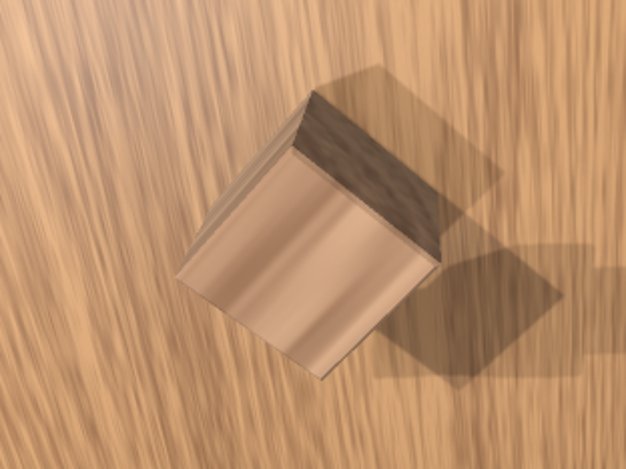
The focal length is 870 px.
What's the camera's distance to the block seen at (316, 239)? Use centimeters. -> 13.1
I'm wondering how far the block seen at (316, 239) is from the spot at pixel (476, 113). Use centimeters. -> 4.0
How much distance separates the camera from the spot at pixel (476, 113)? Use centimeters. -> 15.0
